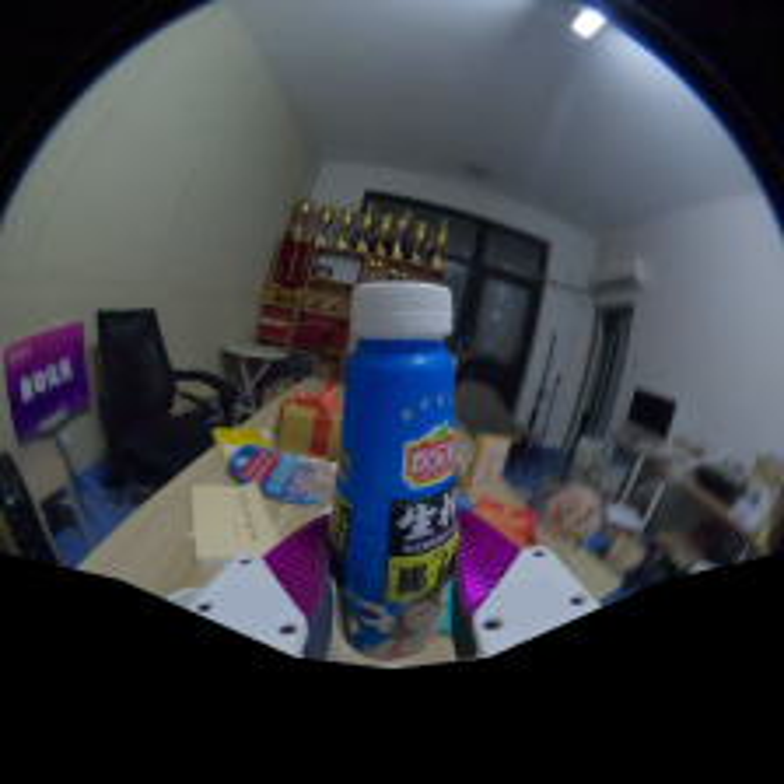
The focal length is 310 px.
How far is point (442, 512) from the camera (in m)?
0.097
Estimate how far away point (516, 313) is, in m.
3.375
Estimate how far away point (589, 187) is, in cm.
196.2
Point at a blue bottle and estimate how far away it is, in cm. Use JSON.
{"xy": [393, 526], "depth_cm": 9.2}
